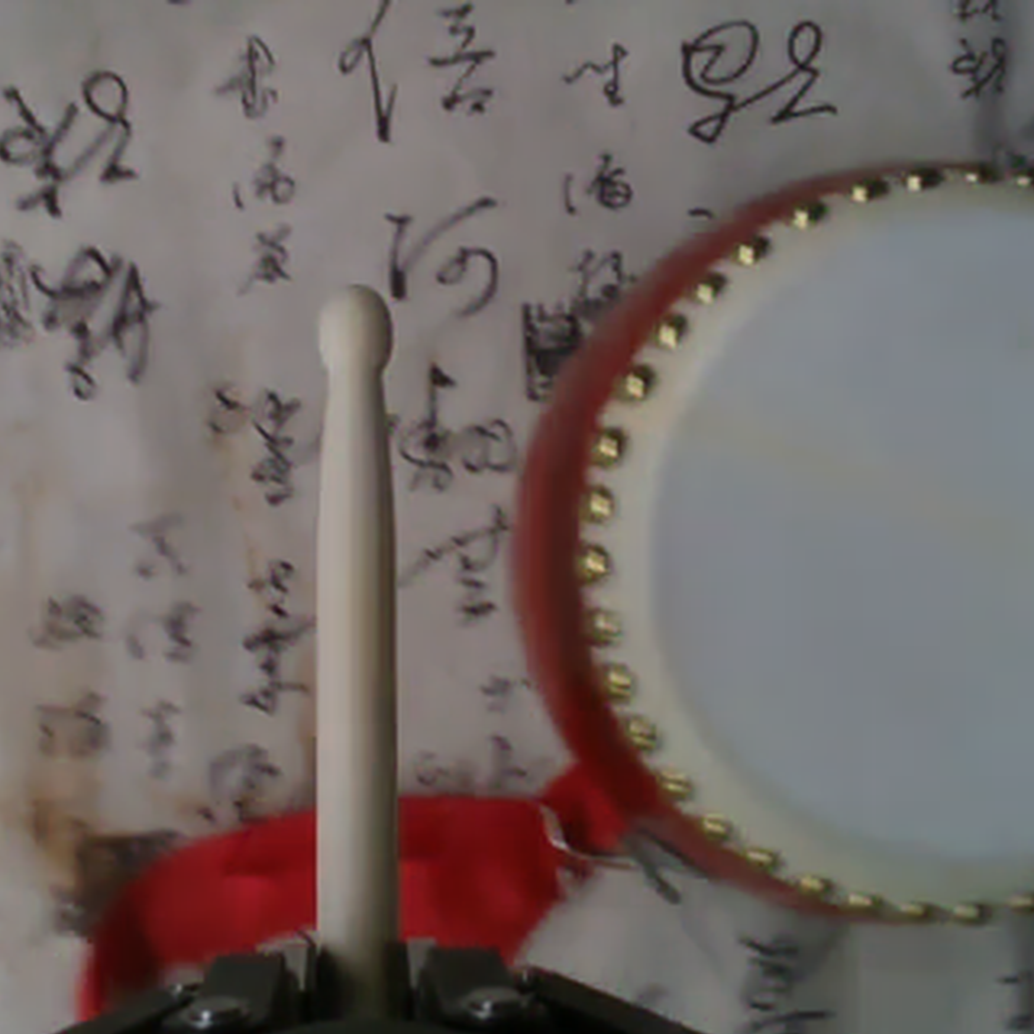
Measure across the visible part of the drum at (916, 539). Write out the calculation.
Real span ≈ 16.2 cm
Edges: (882, 915), (950, 168)
Span in the image = √((950 - 882)² + (915 - 168)²) = 750 px
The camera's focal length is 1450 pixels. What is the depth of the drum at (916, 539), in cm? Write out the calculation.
Distance from the camera = focal length × real span / span in the image = 1450 × 16.2 / 750 = 31.3 cm
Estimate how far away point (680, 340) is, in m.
0.313
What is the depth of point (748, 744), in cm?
31.0
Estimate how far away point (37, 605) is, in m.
0.420
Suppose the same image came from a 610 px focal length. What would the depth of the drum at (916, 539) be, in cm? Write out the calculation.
Distance from the camera = focal length × real span / span in the image = 610 × 16.2 / 750 = 13.2 cm
